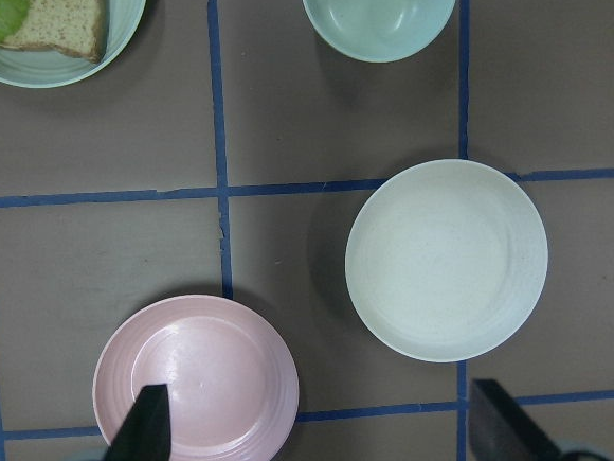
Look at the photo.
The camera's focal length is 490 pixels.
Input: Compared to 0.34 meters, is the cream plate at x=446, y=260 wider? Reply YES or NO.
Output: NO.
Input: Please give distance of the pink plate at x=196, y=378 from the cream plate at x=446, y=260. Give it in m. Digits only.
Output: 0.287
